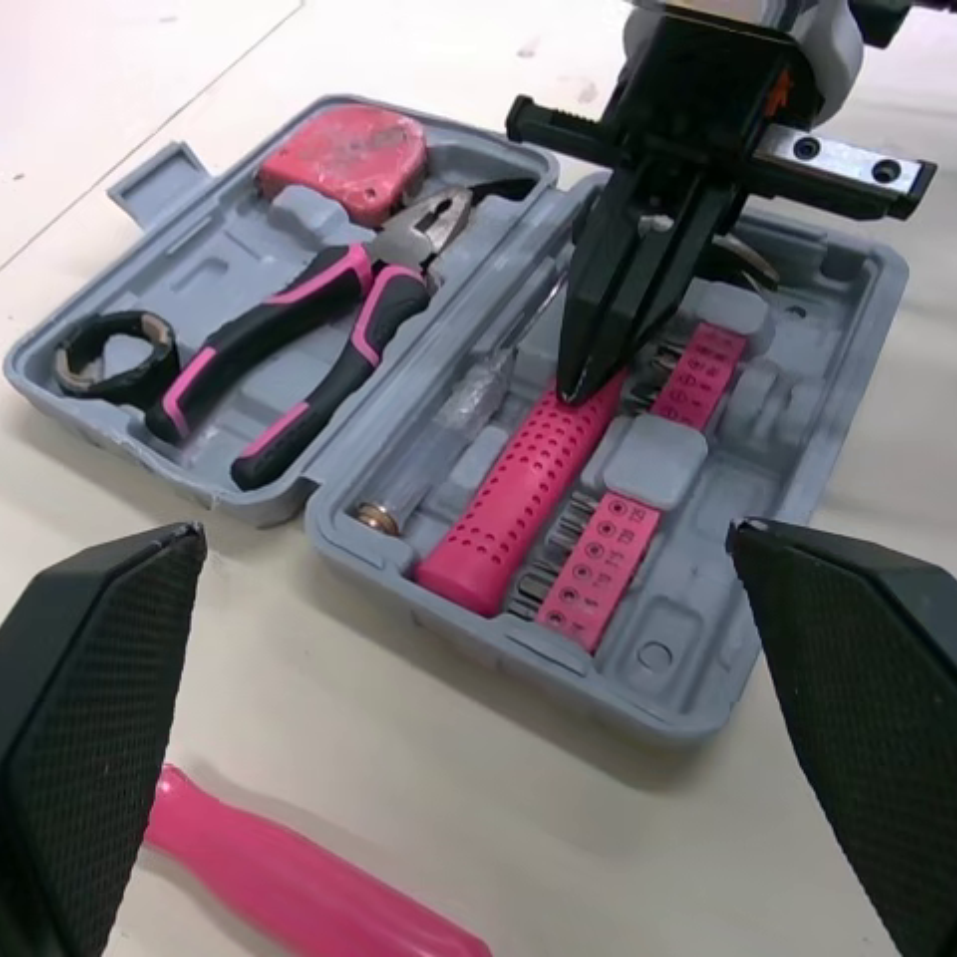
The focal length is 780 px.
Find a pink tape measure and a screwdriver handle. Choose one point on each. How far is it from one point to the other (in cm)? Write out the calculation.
Pink tape measure: pixel (345, 152), depth ≈ 32.5 cm
Screwdriver handle: pixel (296, 882), depth ≈ 17.0 cm
Offset in the image plane ≈ 22.4 cm
Depth offset = 32.5 - 17.0 = 15.5 cm
Total distance = √(offset in the image plane² + depth offset²) = √(22.4² + 15.5²) = 27.2 cm
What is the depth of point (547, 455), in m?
0.221
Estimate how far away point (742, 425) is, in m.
0.233
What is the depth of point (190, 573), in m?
0.098
